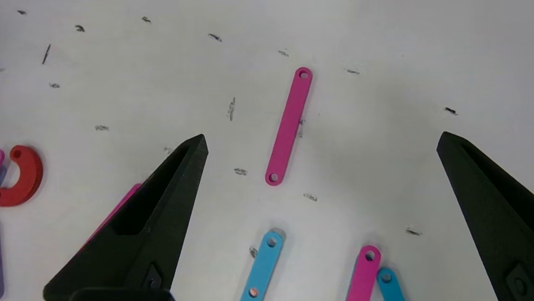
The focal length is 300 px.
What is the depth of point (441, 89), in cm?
30.8
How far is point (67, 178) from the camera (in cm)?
33.4
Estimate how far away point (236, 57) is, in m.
0.337
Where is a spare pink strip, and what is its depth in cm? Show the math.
Position in the image: (288, 126)
Endpoints: (272, 185), (305, 67)
Size in the image = sqrt((305 - 272)**2 + (185 - 67)**2) = 123 px
Real size ~ 12.9 cm
Distance = focal length * real size / size in the image = 300 * 12.9 / 123 = 31.5 cm
